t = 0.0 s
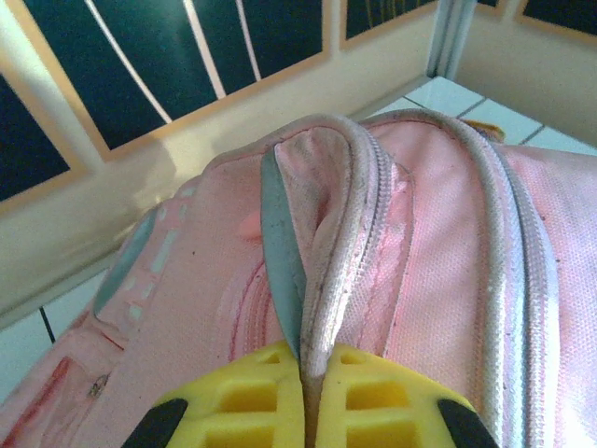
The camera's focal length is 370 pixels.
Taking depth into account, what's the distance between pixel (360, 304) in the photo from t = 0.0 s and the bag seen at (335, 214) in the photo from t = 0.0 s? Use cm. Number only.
2
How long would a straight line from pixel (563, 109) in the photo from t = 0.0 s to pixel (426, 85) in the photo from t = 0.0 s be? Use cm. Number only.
21
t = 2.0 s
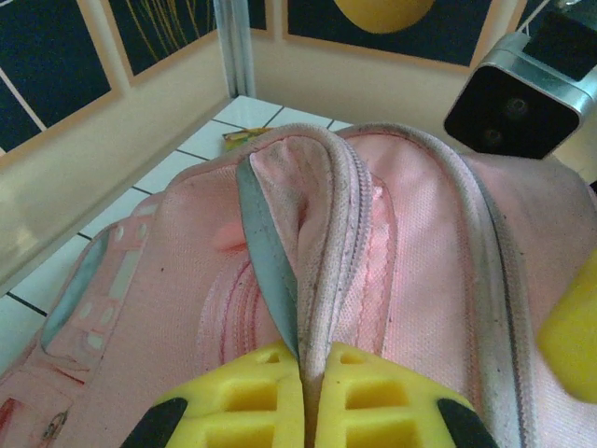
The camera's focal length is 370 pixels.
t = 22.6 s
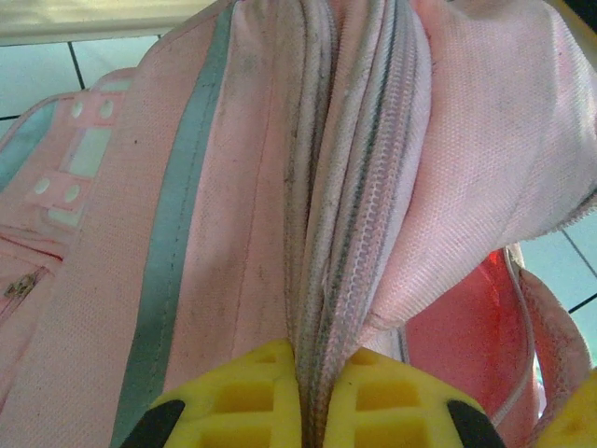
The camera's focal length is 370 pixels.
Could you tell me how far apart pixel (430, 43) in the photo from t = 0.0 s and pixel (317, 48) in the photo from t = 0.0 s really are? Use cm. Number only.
27
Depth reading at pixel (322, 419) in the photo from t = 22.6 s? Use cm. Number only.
6
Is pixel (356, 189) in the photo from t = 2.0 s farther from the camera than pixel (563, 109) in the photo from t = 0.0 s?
No
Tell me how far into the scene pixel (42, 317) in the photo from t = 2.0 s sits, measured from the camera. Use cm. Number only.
39
